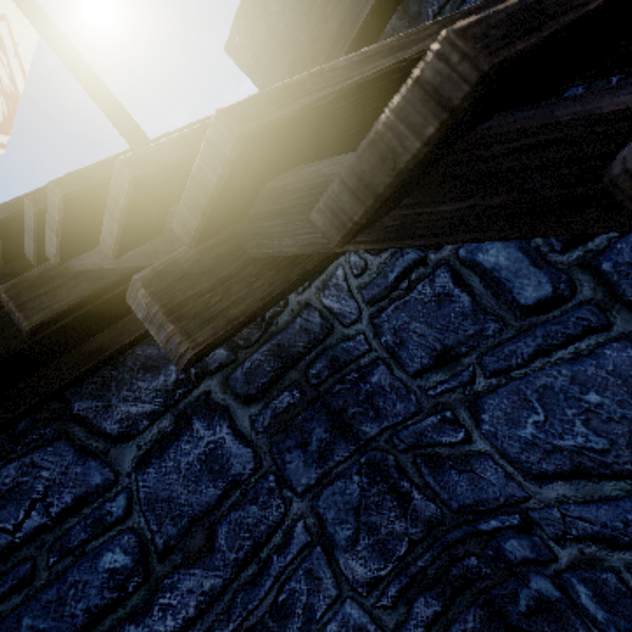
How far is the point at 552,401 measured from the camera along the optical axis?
288 centimetres

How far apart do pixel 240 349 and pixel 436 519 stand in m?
1.73

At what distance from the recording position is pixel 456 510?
12.9ft

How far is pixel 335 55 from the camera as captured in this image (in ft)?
7.04

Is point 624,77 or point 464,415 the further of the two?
point 464,415

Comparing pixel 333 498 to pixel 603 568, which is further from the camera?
pixel 333 498

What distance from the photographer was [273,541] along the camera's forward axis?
3.75 meters

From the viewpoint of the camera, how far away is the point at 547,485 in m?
3.24

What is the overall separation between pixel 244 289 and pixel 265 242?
0.35 ft

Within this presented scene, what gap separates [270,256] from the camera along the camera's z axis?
1131 millimetres

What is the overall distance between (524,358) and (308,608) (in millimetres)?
2058

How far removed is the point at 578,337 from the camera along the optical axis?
257cm

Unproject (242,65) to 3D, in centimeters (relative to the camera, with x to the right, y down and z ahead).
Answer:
(-77, -259, 543)

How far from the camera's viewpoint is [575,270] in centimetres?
239

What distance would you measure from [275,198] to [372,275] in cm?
225

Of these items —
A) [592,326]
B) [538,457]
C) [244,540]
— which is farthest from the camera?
[244,540]

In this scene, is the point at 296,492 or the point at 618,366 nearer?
the point at 618,366

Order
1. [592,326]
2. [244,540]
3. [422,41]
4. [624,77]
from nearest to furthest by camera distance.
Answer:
1. [422,41]
2. [624,77]
3. [592,326]
4. [244,540]

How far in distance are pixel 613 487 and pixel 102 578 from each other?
2.71 m

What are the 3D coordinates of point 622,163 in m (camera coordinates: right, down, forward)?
(0.25, -0.13, 0.47)

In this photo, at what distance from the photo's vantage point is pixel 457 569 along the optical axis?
4.07 meters

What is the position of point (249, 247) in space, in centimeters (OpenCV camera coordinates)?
(-14, -15, 116)

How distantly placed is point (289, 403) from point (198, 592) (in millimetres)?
1251
